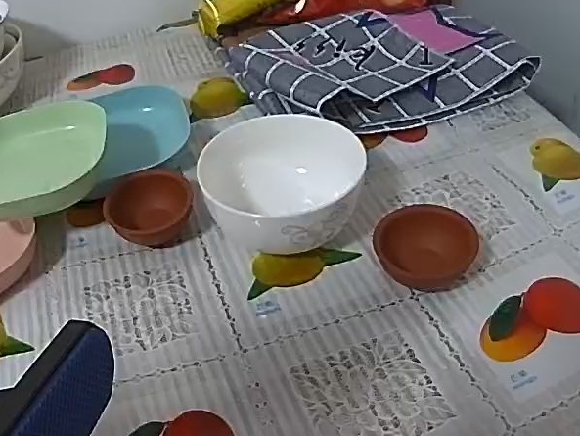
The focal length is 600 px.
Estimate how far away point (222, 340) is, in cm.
36.8
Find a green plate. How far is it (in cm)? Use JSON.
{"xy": [28, 162], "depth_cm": 46.5}
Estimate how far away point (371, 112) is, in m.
0.54
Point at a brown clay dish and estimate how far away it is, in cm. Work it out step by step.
Location: (425, 246)
Opposite edges: (374, 246), (479, 246)
Span in pixels = 479 − 374 = 105 px
Actual span ≈ 7.2 cm
Depth = focal length × actual span ÷ span in pixels = 600 × 7.2 ÷ 105 = 41.1 cm
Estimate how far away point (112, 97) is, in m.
0.56
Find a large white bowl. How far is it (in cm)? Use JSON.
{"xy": [279, 179], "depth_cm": 48.0}
